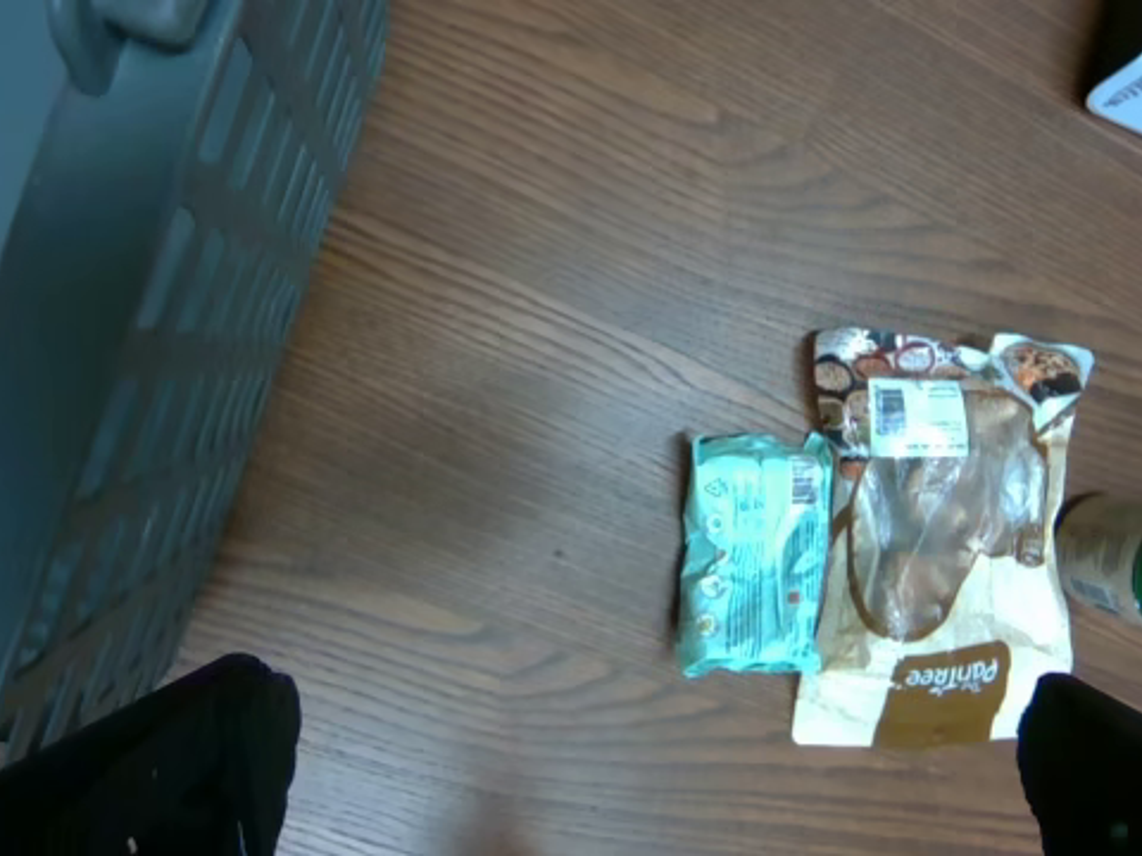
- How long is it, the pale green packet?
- around 11.5 cm
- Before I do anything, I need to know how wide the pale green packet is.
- around 7.0 cm
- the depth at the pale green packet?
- around 38.2 cm
